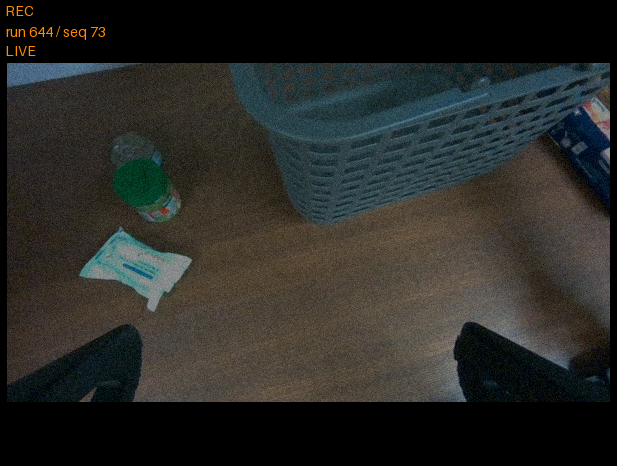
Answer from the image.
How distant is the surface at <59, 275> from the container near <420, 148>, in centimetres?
52.6 centimeters

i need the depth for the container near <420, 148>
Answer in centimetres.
30.9 centimeters

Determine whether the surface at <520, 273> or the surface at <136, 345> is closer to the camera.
The surface at <136, 345>

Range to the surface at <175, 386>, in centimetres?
39.6 centimeters

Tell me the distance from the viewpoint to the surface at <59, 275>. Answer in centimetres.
44.9 centimeters

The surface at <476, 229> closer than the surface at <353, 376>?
No

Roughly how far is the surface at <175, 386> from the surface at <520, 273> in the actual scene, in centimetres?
51.7 centimeters

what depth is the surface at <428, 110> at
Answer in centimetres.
22.3 centimeters

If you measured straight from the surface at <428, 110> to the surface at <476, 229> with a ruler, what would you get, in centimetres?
32.9 centimeters

